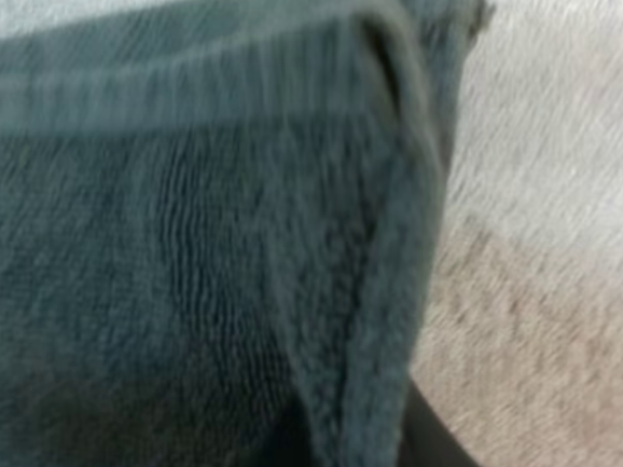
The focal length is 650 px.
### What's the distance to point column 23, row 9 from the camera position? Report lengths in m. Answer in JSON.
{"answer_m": 0.177}

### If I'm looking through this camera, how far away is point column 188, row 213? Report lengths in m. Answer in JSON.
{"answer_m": 0.123}

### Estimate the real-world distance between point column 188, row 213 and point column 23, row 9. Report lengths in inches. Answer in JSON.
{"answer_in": 3.7}

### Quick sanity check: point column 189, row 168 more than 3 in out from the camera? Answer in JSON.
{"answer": true}

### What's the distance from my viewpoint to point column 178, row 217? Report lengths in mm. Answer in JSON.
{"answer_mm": 123}

